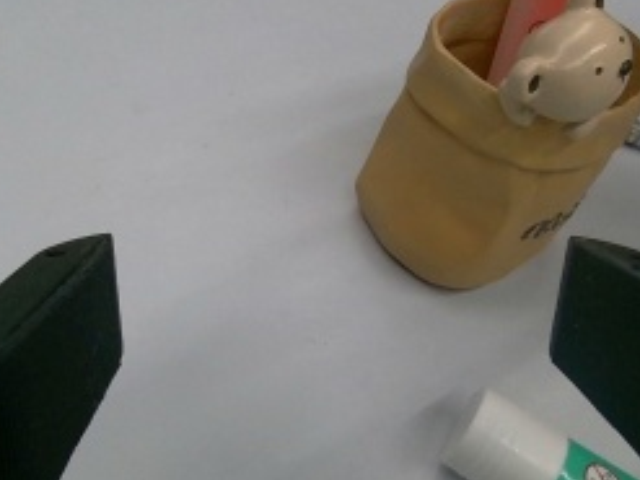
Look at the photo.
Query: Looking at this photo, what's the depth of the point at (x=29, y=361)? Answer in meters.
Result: 0.069 meters
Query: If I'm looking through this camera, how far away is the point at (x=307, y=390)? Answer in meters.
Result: 0.173 meters
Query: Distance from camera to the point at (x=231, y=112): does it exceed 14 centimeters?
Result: Yes
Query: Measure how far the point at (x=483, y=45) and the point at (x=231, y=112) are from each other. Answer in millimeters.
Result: 109 millimeters
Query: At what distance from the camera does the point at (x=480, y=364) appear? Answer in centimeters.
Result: 19.0 centimeters
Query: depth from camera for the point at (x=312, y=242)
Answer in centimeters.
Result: 21.3 centimeters
